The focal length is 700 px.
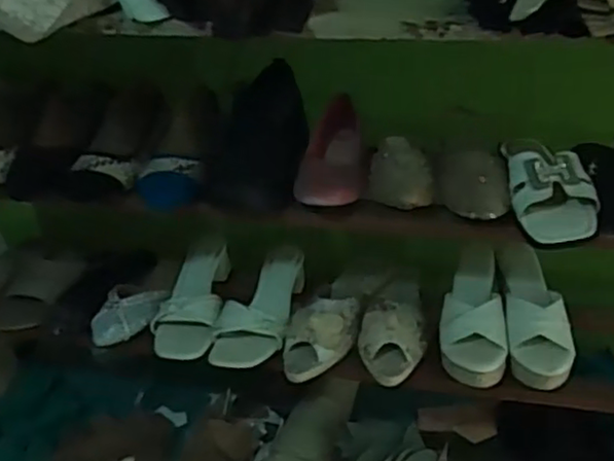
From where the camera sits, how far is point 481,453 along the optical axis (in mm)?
1037

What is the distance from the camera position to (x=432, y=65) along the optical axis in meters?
1.031

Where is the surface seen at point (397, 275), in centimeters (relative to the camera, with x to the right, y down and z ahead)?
(13.1, 6.5, 101.1)

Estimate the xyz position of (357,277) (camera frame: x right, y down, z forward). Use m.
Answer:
(0.073, 0.068, 1.014)

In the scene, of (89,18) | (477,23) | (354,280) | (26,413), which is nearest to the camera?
(477,23)

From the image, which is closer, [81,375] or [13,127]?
[13,127]

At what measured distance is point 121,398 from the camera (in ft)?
3.907

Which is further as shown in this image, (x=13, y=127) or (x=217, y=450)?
(x=217, y=450)

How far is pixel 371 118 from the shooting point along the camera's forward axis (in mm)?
1064

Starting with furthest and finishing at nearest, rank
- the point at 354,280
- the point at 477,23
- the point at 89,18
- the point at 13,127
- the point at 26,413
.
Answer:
the point at 26,413
the point at 354,280
the point at 13,127
the point at 89,18
the point at 477,23

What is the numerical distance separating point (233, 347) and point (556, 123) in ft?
1.815

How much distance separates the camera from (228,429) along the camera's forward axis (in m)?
1.099

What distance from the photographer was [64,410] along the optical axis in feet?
3.871

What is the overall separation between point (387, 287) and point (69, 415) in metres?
0.576

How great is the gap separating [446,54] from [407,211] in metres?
0.352

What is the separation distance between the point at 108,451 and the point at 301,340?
0.431 metres

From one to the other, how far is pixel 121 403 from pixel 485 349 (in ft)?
2.106

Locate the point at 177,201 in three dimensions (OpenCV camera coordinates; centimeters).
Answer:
(-14.8, -3.4, 81.5)

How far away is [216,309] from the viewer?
0.961 metres

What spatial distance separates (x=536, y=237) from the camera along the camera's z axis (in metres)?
0.723

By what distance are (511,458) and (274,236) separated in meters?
0.498

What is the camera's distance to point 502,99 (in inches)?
39.91

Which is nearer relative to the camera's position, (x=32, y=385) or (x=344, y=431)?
(x=344, y=431)
